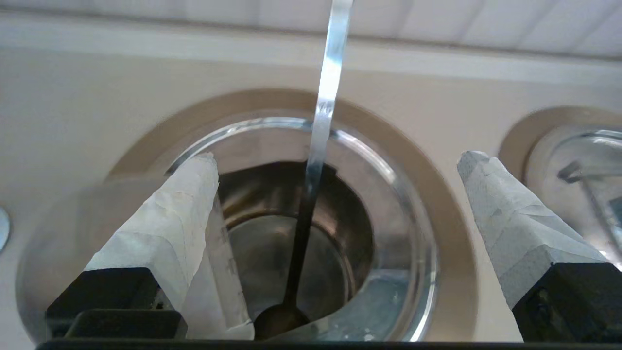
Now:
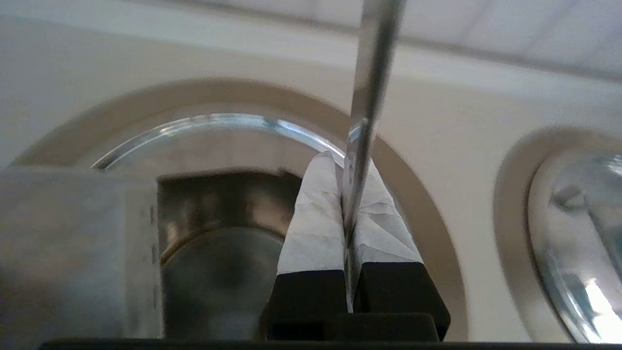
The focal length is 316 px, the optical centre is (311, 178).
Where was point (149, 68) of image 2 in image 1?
[193, 87]
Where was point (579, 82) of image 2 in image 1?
[569, 65]
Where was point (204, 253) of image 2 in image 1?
[258, 236]
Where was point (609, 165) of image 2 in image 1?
[598, 139]
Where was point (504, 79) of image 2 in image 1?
[499, 69]
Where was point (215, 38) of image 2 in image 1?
[245, 56]
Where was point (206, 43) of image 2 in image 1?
[237, 61]
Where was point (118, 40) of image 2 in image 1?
[164, 65]
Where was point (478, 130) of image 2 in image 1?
[478, 116]
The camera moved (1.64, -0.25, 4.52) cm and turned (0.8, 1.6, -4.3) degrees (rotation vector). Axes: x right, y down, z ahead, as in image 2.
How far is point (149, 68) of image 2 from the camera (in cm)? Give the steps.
Same point in image 1: (193, 87)
Lens distortion: small
With the camera's turn undone = (193, 87) rotated by (-0.8, -1.6, 4.3) degrees = (190, 82)
Disparity in x = 190 - 149 = 41 px
Pixels from centre = 190 - 311 = -121 px
Depth = (focal length * move right - pixels from centre * move ahead) / disparity = (316 * 1.64 - (-121) * 4.52) / 41 = (518.24 - (-546.92)) / 41 = 1065.16 / 41 = 26.0 cm
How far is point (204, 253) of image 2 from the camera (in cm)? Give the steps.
Same point in image 1: (258, 236)
Lens distortion: small
With the camera's turn undone = (258, 236) rotated by (-0.8, -1.6, 4.3) degrees = (244, 236)
Disparity in x = 244 - 204 = 40 px
Pixels from centre = 244 - 311 = -67 px
Depth = (focal length * move right - pixels from centre * move ahead) / disparity = (316 * 1.64 - (-67) * 4.52) / 40 = (518.24 - (-302.84)) / 40 = 821.08 / 40 = 20.5 cm
